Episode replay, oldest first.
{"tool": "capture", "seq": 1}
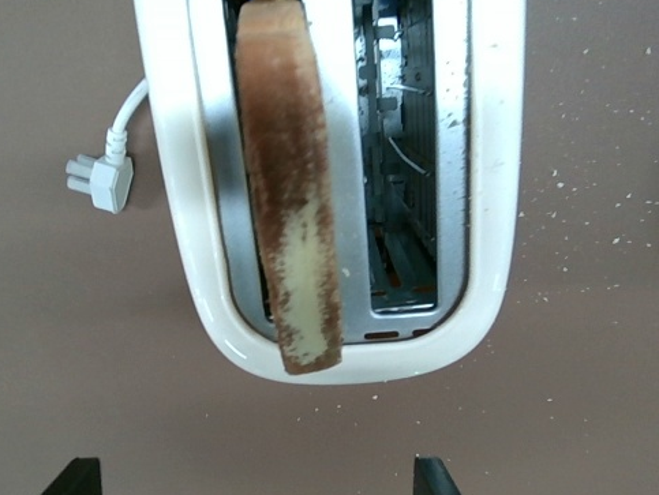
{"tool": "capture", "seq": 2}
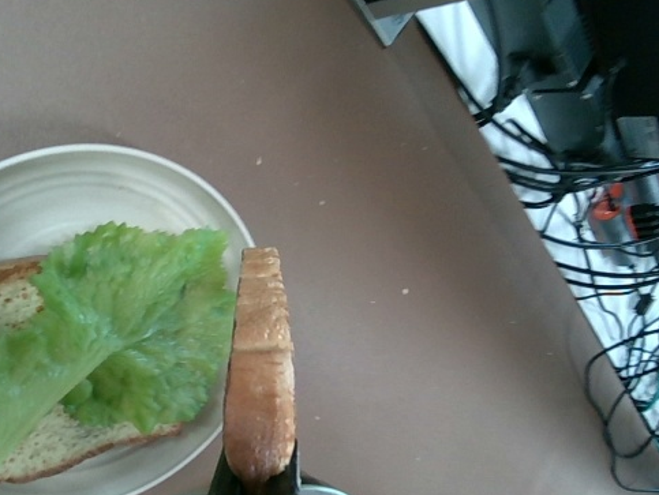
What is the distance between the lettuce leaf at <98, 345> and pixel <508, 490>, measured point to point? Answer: 0.595 meters
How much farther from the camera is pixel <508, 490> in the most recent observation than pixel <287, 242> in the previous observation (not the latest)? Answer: 0.525 meters
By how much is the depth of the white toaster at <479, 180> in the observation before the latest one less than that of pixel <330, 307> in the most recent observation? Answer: 0.215 meters
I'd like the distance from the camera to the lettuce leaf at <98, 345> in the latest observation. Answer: 0.212 meters
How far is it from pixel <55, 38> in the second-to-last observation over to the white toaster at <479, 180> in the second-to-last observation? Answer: 0.275 meters
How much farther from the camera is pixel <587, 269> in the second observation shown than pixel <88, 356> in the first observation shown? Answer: 0.270 meters
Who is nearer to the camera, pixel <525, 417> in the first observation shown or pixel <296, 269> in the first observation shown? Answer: Pixel <296, 269> in the first observation shown
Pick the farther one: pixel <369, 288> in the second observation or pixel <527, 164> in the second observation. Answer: Pixel <527, 164> in the second observation
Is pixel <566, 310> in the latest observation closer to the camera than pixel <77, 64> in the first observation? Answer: No
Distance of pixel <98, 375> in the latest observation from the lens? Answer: 0.235 meters
